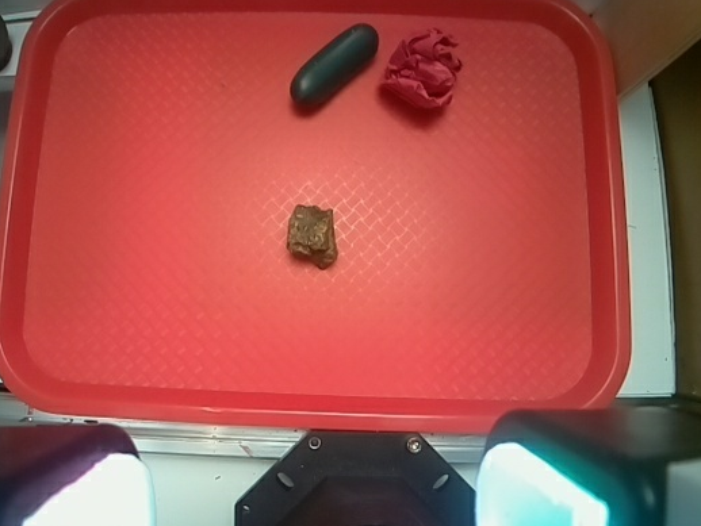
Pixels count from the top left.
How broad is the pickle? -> 2.8 centimeters.
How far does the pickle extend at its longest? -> 7.4 centimeters.
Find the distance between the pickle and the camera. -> 29.5 centimeters.
